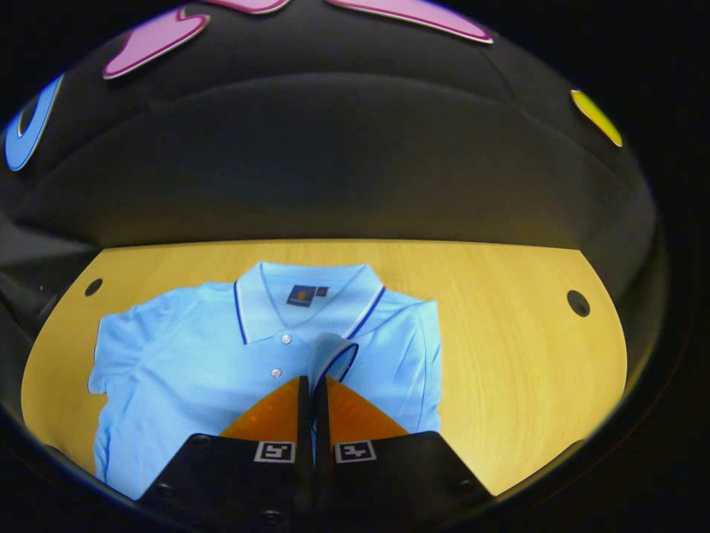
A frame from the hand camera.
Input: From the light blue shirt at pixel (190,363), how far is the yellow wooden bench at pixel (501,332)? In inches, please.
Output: 13.3 inches
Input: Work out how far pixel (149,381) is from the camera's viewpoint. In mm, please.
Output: 145 millimeters
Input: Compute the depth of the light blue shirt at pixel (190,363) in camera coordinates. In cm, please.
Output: 17.8 centimeters
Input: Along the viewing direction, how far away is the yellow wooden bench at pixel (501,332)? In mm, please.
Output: 220 millimeters
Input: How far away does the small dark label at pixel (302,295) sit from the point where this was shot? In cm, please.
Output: 26.9 centimeters
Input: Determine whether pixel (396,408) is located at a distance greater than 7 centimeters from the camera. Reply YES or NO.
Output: YES
